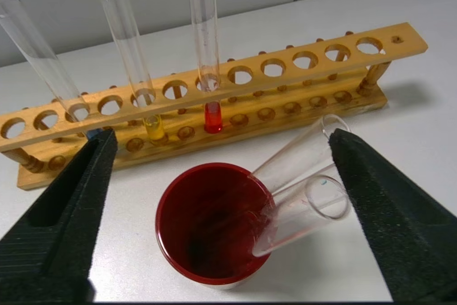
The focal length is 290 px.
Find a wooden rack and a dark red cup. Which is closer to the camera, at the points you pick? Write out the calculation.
Wooden rack: pixel (327, 85), depth ≈ 33.4 cm
Dark red cup: pixel (214, 199), depth ≈ 24.6 cm
Compare the depths: 24.6 < 33.4
Closer to the camera: dark red cup
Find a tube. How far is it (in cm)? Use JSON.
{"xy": [116, 4], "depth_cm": 17.3}
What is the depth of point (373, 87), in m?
0.326
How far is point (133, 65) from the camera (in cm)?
21.7
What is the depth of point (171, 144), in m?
0.320
